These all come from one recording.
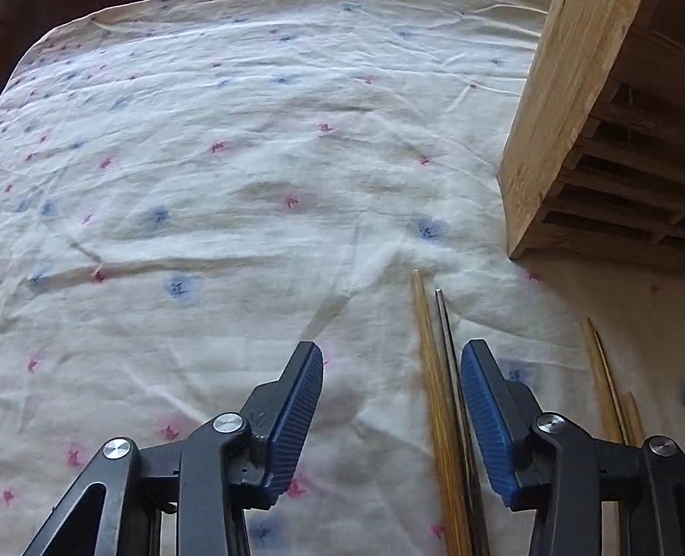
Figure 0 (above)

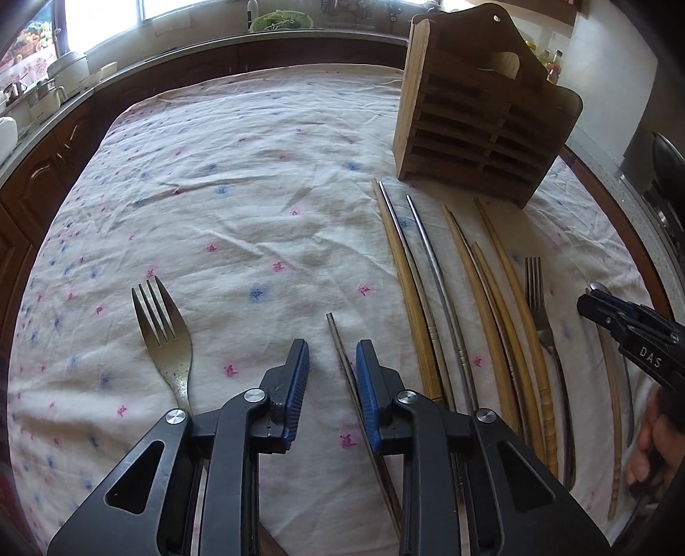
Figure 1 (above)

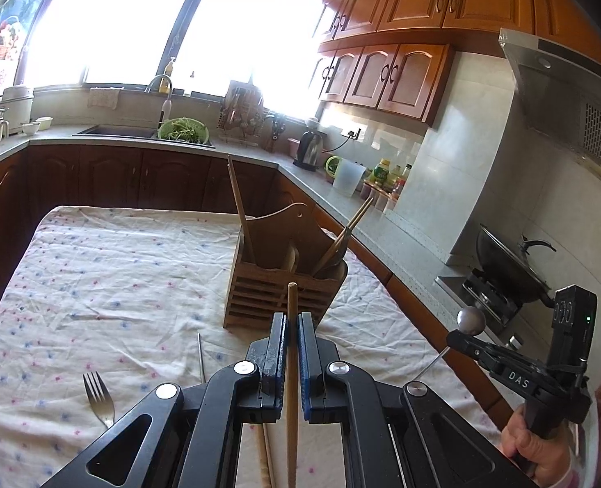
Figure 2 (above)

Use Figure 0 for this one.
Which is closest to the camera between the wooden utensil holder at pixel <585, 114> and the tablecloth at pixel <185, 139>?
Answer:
wooden utensil holder
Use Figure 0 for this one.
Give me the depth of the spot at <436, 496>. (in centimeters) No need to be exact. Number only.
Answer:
12
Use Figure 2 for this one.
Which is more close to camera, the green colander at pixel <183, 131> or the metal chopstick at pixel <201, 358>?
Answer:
metal chopstick
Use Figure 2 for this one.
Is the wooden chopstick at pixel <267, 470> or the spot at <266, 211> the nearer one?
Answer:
wooden chopstick at pixel <267, 470>
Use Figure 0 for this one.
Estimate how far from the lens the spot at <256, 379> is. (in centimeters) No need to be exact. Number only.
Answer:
14
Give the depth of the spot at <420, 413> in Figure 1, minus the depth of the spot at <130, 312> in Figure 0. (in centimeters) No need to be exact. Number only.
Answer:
-8
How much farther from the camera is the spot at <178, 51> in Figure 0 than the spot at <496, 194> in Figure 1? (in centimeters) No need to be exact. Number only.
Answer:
5
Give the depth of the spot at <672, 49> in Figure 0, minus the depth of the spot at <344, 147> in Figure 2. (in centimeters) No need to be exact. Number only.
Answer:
-166
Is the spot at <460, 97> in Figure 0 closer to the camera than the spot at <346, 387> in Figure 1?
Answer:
Nope.
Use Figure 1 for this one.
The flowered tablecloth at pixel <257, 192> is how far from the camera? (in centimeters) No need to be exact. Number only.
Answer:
19
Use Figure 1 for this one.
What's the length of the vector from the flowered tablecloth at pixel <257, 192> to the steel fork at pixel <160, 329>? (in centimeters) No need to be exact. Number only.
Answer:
12
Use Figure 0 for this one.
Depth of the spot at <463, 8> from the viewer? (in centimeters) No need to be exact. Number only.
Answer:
30
